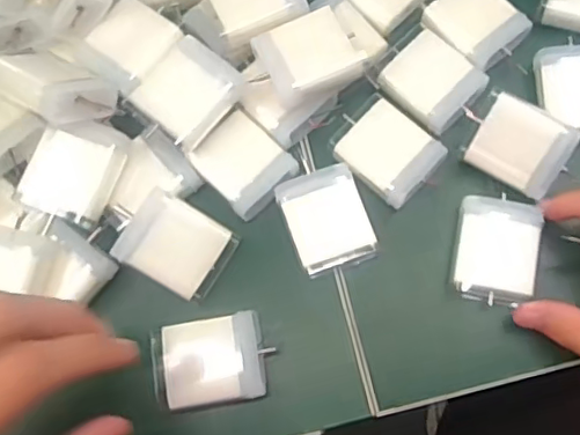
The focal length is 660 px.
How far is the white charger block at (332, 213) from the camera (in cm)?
35.0
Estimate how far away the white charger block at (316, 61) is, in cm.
35.6
